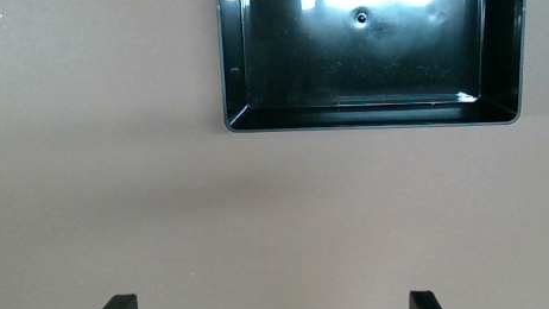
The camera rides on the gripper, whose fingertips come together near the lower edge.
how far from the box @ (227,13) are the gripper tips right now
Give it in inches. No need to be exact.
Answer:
17 in
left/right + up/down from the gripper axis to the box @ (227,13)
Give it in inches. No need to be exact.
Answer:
left: 3 in, up: 6 in
